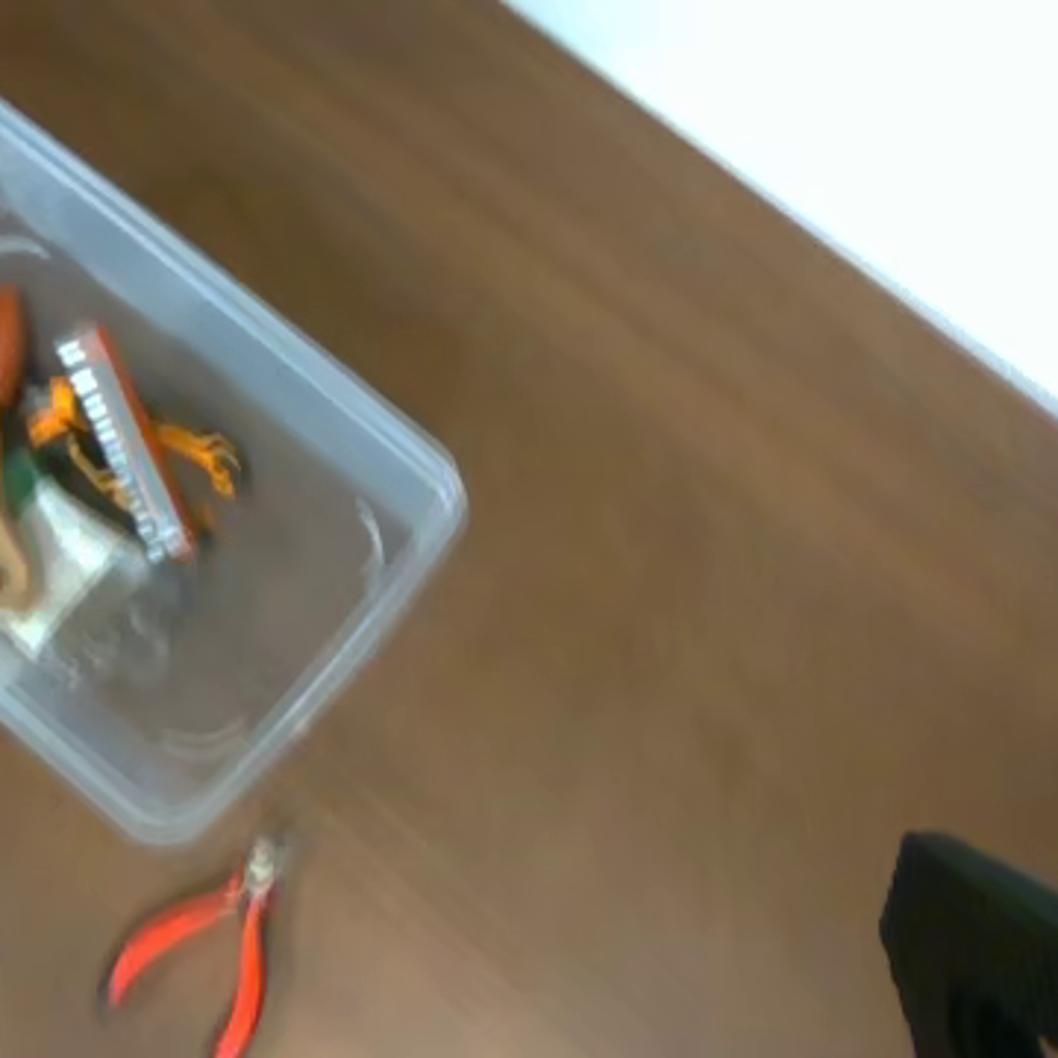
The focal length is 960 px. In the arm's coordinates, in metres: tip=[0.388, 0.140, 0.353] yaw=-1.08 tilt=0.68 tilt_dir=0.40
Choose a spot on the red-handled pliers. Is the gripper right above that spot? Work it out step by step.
Red-handled pliers: pixel (186, 915)
Spot straight below the gripper: (358, 791)
Gap right in the image ≈ -0.075 m
Gap up in the image ≈ -0.055 m
Image right, in the arm's axes = (cos(yaw), sin(yaw)) = (cos(-1.08), sin(-1.08)) = (0.471, -0.882)
Image up, in the arm's axes = (-sin(yaw), cos(yaw)) = (0.882, 0.471)
Move = gap right * image right + gap up * image up = -0.075 * (0.471, -0.882) + (-0.055) * (0.882, 0.471) = (-0.084, 0.040) m
New position = tip + move = (0.388, 0.140) + (-0.084, 0.040) = (0.304, 0.180) m
Length of the move = sqrt((-0.084)^2 + 0.040^2) = 0.093 m
Lined up (within 0.02 m)? 0.093 >= 0.02, so no
